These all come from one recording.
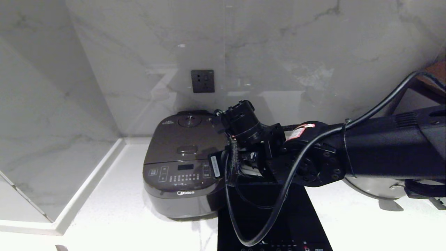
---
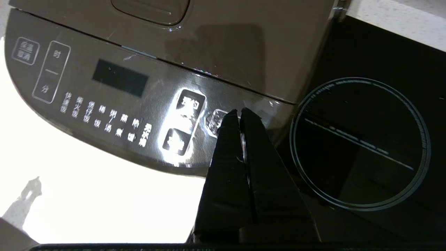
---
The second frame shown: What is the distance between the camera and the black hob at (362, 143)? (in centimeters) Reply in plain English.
Roughly 30.4 cm from the viewpoint.
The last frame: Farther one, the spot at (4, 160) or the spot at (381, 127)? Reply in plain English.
The spot at (4, 160), it's more distant.
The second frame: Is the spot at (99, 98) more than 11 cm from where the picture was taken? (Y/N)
Y
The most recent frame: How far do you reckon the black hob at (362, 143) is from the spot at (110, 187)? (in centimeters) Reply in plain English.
Just about 37.1 cm.
